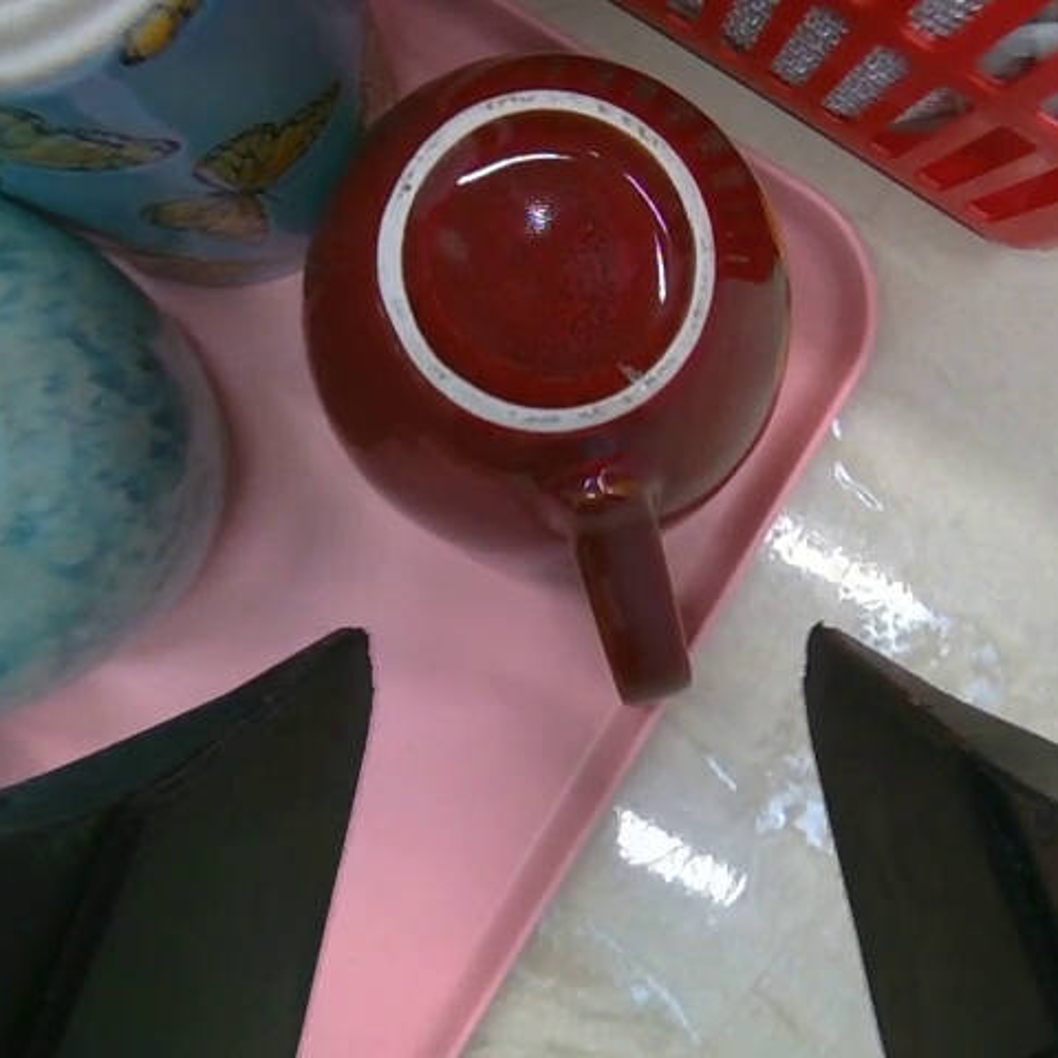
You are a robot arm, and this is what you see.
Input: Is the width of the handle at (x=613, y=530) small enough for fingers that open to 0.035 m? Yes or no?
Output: Yes.
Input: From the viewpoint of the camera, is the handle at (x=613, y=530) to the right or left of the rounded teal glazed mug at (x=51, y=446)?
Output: Right.
